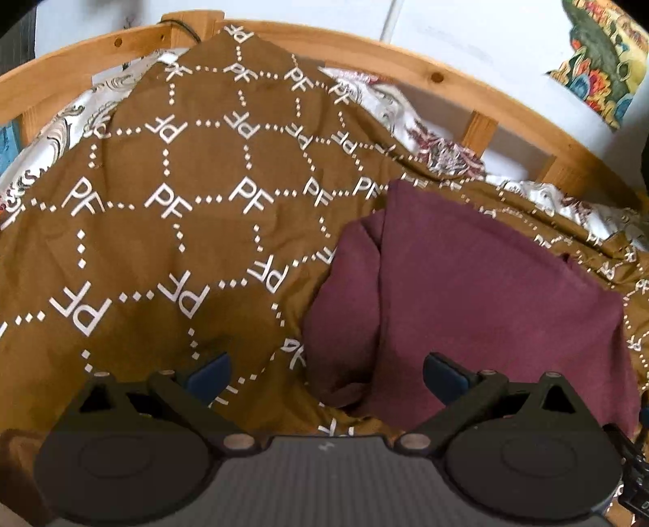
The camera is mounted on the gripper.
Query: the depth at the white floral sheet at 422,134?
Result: Approximately 40.7 cm.
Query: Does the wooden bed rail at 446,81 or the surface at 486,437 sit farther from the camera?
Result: The wooden bed rail at 446,81.
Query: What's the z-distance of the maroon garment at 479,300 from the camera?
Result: Approximately 26.0 cm.
